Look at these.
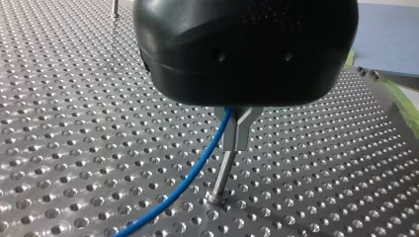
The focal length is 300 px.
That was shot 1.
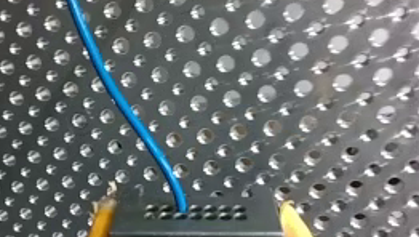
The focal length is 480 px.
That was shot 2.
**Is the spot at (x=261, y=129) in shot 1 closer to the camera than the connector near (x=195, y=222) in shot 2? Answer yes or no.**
no

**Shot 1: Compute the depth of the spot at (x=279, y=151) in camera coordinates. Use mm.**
~320 mm

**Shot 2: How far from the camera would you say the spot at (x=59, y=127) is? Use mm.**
~307 mm

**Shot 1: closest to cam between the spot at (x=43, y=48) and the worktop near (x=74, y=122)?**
the worktop near (x=74, y=122)

